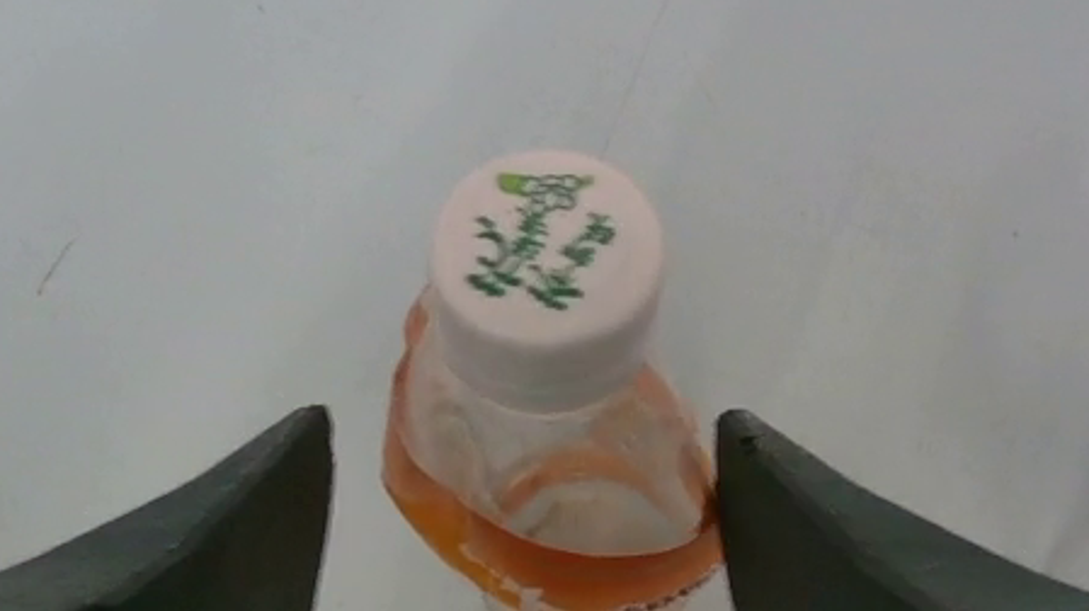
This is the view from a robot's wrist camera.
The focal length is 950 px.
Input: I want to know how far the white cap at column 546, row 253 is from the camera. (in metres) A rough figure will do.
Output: 0.11 metres.
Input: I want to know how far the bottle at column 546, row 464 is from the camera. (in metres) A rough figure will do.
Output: 0.14 metres.
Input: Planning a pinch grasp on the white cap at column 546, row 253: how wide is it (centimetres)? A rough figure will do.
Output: 3 centimetres.
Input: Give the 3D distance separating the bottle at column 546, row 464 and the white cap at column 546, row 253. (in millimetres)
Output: 38 millimetres.
